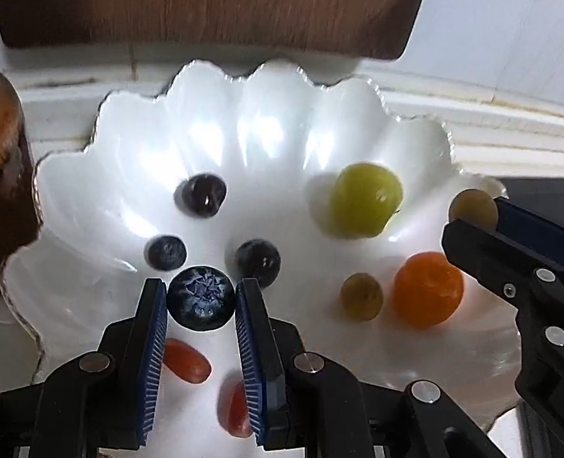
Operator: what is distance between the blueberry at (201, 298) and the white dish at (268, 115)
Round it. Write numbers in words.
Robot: eighteen centimetres
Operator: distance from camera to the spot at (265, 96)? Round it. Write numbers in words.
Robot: twenty-six centimetres
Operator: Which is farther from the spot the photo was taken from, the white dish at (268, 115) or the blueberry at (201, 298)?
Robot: the white dish
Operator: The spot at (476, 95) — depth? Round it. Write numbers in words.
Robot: thirty-three centimetres
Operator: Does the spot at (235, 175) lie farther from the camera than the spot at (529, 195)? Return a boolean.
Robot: false
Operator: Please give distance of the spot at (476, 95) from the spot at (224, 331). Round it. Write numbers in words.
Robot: thirty-two centimetres
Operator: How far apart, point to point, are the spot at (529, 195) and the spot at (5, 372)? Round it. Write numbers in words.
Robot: forty-six centimetres
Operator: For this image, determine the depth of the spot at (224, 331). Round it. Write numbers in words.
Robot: twenty-one centimetres
